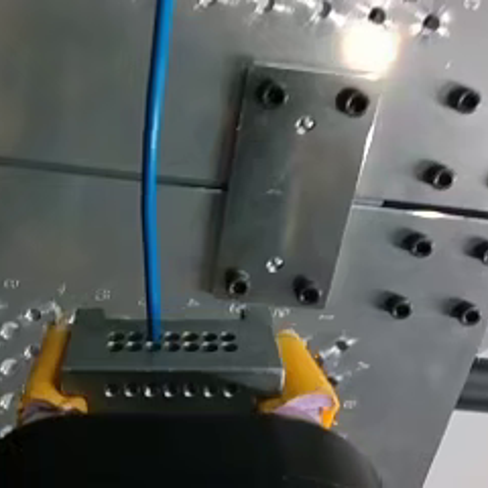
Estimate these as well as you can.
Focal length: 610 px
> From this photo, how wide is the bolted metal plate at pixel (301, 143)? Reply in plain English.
0.048 m, roughly.
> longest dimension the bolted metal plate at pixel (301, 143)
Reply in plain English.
0.095 m or so.
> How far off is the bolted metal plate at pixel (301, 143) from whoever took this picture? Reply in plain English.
I'd say 0.234 m.
